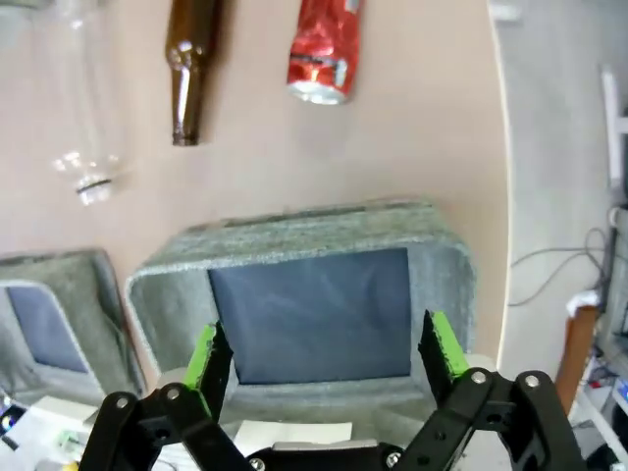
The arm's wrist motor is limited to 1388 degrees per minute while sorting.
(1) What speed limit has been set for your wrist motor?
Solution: My wrist motor is limited to 1388 degrees per minute.
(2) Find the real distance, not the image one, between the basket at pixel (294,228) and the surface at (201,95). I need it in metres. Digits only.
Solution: 0.151
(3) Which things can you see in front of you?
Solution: Clear bottle, brown bottle, red can, grey fabric bins, gripper, cables
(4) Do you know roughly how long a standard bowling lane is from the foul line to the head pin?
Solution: It is 60 feet, or about 18.3 metres, from the foul line to the head pin.
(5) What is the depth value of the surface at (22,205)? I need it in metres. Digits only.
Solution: 0.383
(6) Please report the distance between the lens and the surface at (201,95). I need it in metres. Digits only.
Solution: 0.300
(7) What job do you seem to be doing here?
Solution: Probably sorting bottles and cans into bins
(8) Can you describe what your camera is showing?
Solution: A black gripper with green-tipped fingers is held over a grey fabric bin on a table, with a clear plastic bottle, a brown bottle and a crumpled red can lying nearby.
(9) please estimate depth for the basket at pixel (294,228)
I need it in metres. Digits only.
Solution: 0.306
